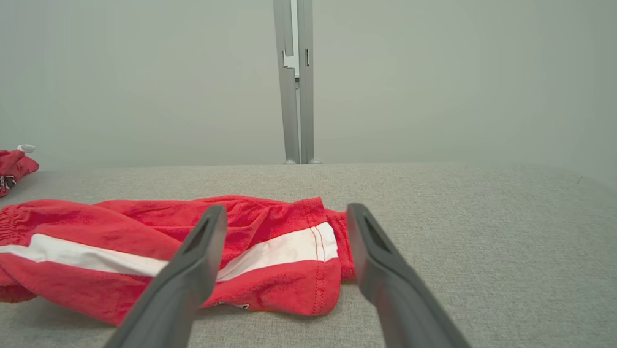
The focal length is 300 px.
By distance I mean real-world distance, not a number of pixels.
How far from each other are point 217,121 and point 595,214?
2.304ft

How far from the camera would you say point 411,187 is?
0.404 metres

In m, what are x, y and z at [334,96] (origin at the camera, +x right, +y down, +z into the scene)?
(0.060, -0.179, 0.725)

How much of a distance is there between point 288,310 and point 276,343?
24 mm

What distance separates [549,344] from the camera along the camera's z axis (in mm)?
213

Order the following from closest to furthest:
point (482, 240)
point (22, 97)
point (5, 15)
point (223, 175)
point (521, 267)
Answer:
point (521, 267), point (482, 240), point (223, 175), point (5, 15), point (22, 97)

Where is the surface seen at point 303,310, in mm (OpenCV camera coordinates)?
(-3, 100, 215)

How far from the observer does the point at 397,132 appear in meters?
0.757

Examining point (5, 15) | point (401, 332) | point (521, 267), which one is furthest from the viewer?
point (5, 15)

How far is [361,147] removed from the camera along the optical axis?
77.9cm

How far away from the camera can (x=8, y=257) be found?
0.184 metres

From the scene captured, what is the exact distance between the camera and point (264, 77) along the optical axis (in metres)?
0.706

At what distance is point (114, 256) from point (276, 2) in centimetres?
60.5

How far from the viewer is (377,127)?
0.755m

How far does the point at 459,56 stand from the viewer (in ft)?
2.220

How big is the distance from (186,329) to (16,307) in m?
0.291

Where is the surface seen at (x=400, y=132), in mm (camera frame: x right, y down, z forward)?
(219, -97, 757)

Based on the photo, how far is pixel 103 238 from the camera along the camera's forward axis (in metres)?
0.218

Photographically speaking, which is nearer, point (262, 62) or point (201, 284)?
point (201, 284)

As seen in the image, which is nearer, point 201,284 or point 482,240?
point 201,284

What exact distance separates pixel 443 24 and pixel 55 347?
0.779 m

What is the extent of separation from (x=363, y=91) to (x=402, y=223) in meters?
0.457

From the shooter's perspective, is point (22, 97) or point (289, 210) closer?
point (289, 210)
